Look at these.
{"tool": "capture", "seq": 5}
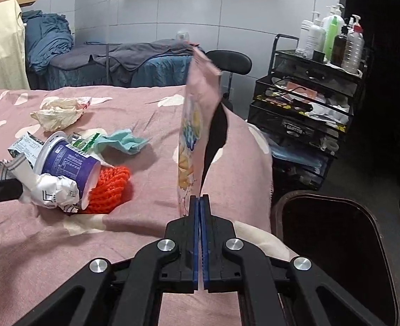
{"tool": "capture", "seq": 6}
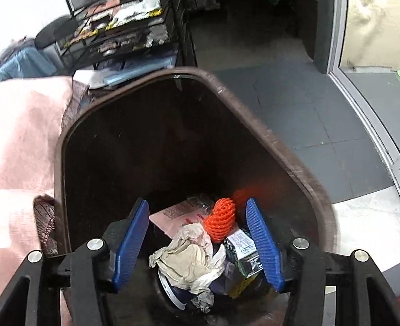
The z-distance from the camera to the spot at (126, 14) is 17.6 inches.
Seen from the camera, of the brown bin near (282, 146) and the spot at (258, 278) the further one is the spot at (258, 278).
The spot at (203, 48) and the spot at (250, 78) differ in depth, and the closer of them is the spot at (250, 78).
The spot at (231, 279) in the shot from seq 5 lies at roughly 2.6 inches from the camera.
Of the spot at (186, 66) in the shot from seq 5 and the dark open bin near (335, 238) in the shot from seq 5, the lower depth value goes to the dark open bin near (335, 238) in the shot from seq 5.
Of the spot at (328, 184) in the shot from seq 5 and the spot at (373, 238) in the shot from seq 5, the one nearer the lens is the spot at (373, 238) in the shot from seq 5.
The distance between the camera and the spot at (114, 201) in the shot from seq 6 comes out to 13.0 inches.
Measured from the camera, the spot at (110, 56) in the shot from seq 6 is 19.2 inches away.
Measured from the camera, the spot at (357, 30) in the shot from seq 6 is 34.7 inches away.
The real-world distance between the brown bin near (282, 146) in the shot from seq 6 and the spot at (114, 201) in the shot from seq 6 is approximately 10.6 inches.
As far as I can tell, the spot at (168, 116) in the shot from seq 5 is 14.9 inches from the camera.
